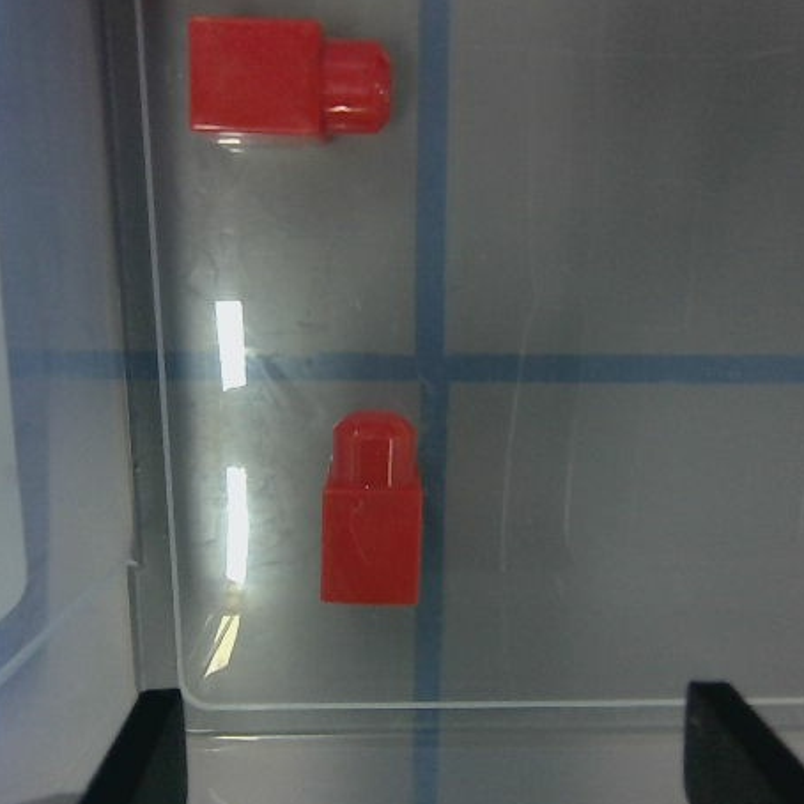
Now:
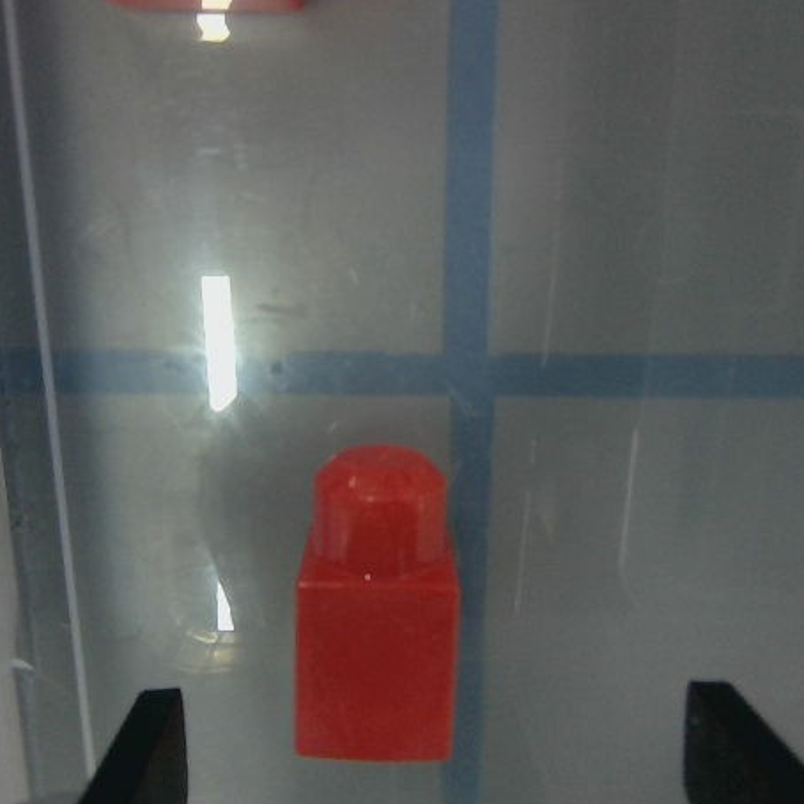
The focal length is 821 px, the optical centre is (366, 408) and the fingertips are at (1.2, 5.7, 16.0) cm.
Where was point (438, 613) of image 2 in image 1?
[410, 509]
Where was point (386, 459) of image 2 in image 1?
[380, 417]
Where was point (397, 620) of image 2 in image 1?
[385, 514]
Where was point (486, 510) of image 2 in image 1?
[444, 457]
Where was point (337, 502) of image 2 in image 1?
[348, 442]
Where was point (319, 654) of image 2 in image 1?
[337, 535]
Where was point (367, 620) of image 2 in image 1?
[367, 514]
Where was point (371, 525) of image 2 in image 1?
[369, 455]
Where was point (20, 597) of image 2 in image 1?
[134, 516]
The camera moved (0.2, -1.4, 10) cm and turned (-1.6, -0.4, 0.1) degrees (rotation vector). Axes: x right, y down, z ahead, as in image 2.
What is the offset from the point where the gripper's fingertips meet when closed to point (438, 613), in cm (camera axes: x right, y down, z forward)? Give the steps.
In image 1: (410, 509)
Lens distortion: small
With the camera's turn undone = (410, 509) rotated by (1.6, 0.4, -0.1) degrees = (416, 486)
Parallax in y = 486 - 613 = -127 px
Pixels from centre = 486 - 408 = 78 px
Depth = (focal length * move down - pixels from centre * move ahead) / parallax = (821 * (-1.4) - 78 * 10) / (-127) = (-1149.4 - 780) / (-127) = -1929.4 / (-127) = 15.2 cm
Right of the camera = (x - centre x) * depth / focal length = (438 - 366) * 15.2 / 821 = 1.3 cm
Down from the camera = (y - centre y) * depth / focal length = (613 - 408) * 15.2 / 821 = 3.8 cm
Offset = (right, down, depth) - fingertips = (1.3, 3.8, 15.2) - (1.2, 5.7, 16.0) = (0.1, -1.9, -0.8) cm
Between the fingers? no
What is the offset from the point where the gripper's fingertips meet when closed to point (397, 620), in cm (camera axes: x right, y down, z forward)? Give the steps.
In image 1: (385, 514)
Lens distortion: small
With the camera's turn undone = (385, 514) rotated by (1.6, 0.4, -0.1) degrees = (391, 491)
Parallax in y = 491 - 620 = -129 px
Pixels from centre = 491 - 408 = 83 px
Depth = (focal length * move down - pixels from centre * move ahead) / parallax = (821 * (-1.4) - 83 * 10) / (-129) = (-1149.4 - 830) / (-129) = -1979.4 / (-129) = 15.3 cm
Right of the camera = (x - centre x) * depth / focal length = (397 - 366) * 15.3 / 821 = 0.6 cm
Down from the camera = (y - centre y) * depth / focal length = (620 - 408) * 15.3 / 821 = 4.0 cm
Offset = (right, down, depth) - fingertips = (0.6, 4.0, 15.3) - (1.2, 5.7, 16.0) = (-0.6, -1.7, -0.7) cm
Between the fingers? no
